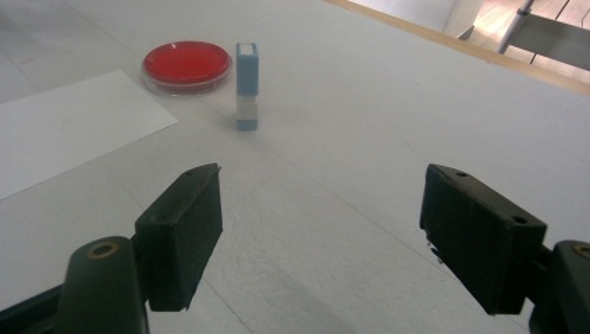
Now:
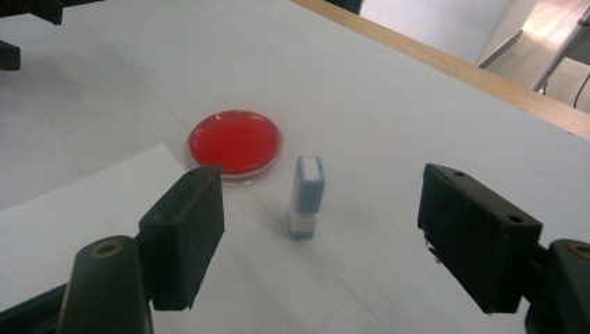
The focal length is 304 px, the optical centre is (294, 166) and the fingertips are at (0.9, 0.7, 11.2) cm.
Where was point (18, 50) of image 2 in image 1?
out of view
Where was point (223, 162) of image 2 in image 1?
[176, 76]
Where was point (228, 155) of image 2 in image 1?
[182, 72]
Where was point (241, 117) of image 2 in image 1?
[194, 45]
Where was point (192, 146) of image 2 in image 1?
[147, 65]
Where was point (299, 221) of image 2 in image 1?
[241, 106]
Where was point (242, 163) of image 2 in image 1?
[194, 77]
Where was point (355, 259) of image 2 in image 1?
[294, 142]
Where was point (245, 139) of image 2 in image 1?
[198, 61]
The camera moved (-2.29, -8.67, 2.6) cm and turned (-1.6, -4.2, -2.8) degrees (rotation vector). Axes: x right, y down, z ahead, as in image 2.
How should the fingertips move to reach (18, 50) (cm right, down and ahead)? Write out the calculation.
In image 1: out of view, so can't triangulate
Depth ≈ 23.2 cm
Right of the camera = (x - centre x) × depth / focal length = (18 - 294) × 23.2 / 304 = -21.1 cm
Down from the camera = (y - centre y) × depth / focal length = (50 - 166) × 23.2 / 304 = -8.9 cm
From the fingertips = (right, down, depth) - fingertips = (-21.1, -8.9, 23.2) - (0.9, 0.7, 11.2) = (-22.0, -9.6, 12.0) cm
Between the fingers? no
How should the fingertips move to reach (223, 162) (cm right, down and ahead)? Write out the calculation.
In image 1: (176, 76)
Lens distortion: small
Corrected for the turn = (176, 76) rotated by (1.6, 4.2, 2.8) degrees = (205, 64)
Shift in y = 64 - 162 = -98 px
Pixels from centre = 64 - 166 = -102 px
Depth = (focal length × move down - pixels from centre × move ahead) / shift = (304 × (-8.67) - (-102) × 2.6) / (-98) = (-2635.68 - (-265.2)) / (-98) = -2370.48 / (-98) = 24.2 cm
Right of the camera = (x - centre x) × depth / focal length = (223 - 294) × 24.2 / 304 = -5.7 cm
Down from the camera = (y - centre y) × depth / focal length = (162 - 166) × 24.2 / 304 = -0.3 cm
From the fingertips = (right, down, depth) - fingertips = (-5.7, -0.3, 24.2) - (0.9, 0.7, 11.2) = (-6.6, -1.0, 13.0) cm
Between the fingers? no
